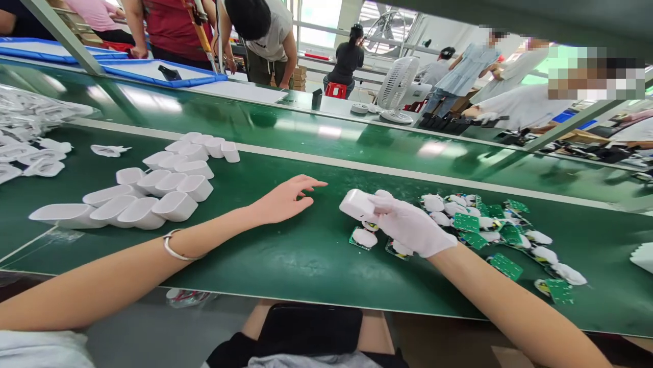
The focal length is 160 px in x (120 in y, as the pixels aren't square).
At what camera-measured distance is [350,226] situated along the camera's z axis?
0.298 m

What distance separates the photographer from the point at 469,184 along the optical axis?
0.463 meters

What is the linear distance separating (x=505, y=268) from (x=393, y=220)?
0.752ft

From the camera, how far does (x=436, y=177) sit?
1.547 feet

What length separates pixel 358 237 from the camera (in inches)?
10.51

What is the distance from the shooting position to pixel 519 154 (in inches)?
33.22

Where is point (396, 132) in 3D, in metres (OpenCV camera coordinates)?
(0.373, -0.366, 0.859)

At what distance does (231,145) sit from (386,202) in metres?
0.358

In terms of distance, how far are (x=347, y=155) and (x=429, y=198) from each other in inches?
10.56

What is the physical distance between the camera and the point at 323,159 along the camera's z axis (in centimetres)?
42.7

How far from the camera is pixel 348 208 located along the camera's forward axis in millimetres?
223

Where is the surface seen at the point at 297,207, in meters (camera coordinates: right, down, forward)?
(-0.045, 0.045, 0.241)

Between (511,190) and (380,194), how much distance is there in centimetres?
42.8

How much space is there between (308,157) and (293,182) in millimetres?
180

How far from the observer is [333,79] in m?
2.443

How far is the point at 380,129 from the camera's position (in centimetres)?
84.9

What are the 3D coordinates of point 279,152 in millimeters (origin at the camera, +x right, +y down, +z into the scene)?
(-119, -106, 403)
